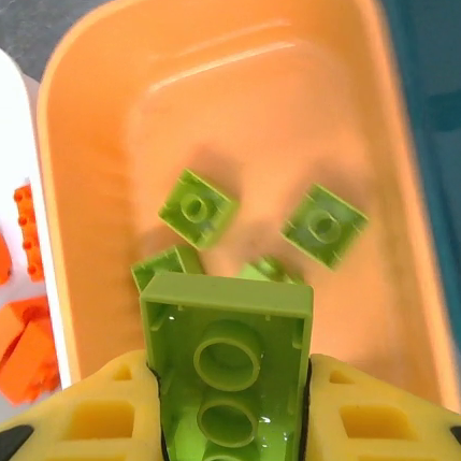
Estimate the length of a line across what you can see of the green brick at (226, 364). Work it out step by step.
Physical size ≈ 3.0 cm
Edges: (147, 364), (307, 364)
Apparent size = 307 - 147 = 160 px
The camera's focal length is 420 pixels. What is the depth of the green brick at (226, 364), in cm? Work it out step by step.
Depth = focal length × physical size / apparent size = 420 × 3.0 / 160 = 7.9 cm
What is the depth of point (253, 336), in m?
0.07
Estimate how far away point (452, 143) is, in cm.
20.7
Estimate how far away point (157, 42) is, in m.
0.22
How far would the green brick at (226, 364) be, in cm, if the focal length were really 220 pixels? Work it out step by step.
Depth = focal length × physical size / apparent size = 220 × 3.0 / 160 = 4.1 cm
